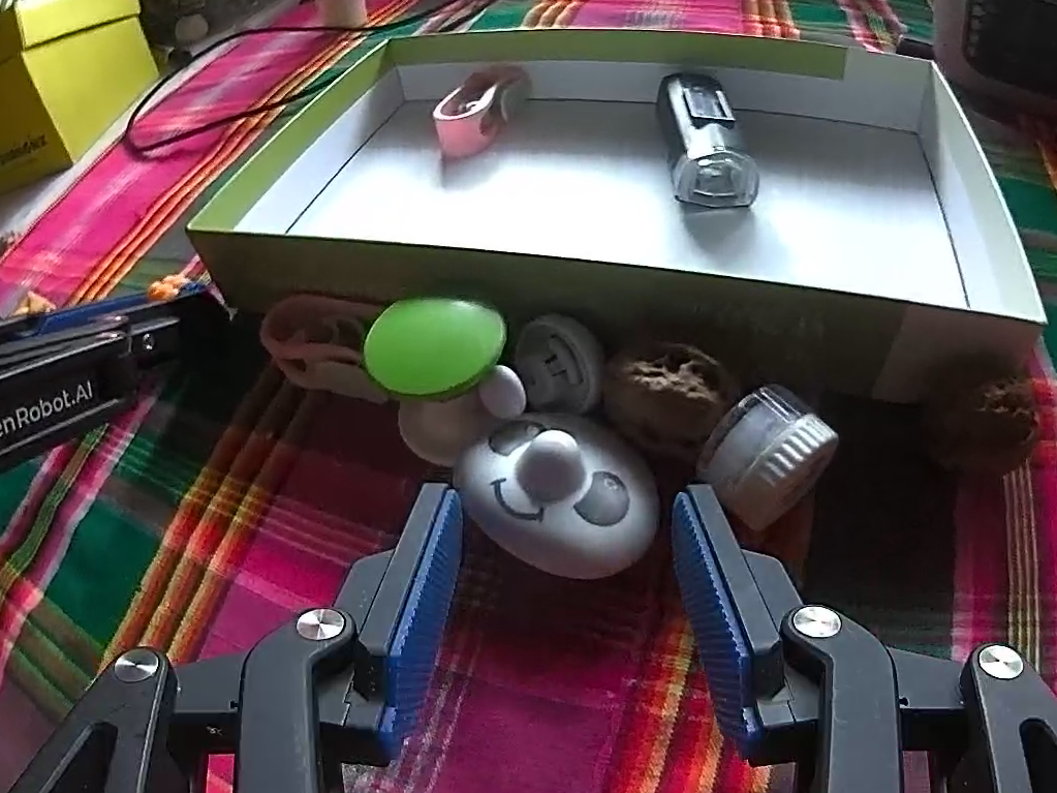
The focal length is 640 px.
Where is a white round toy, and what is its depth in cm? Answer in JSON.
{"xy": [551, 486], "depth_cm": 11.9}
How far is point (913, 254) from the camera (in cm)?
18.1
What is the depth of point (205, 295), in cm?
18.1
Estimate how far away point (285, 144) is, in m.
0.21
